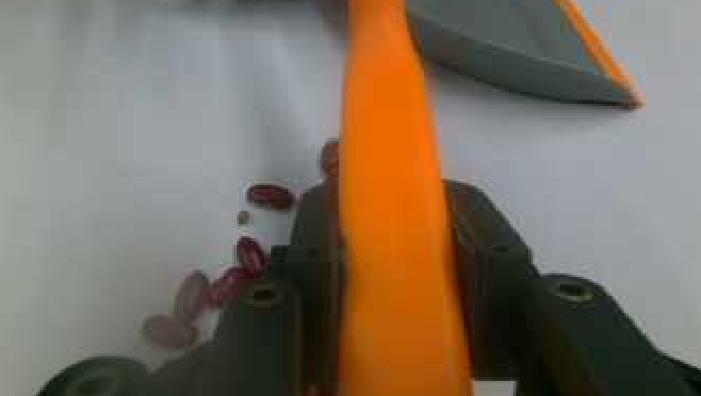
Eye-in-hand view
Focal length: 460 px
the brush located at 386,99 distance to camera = 9.4cm.
distance the brush located at 386,99 to the spot at 640,137 = 18.0cm.
farther target (the spot at 250,60, the spot at 188,235) = The spot at 250,60.
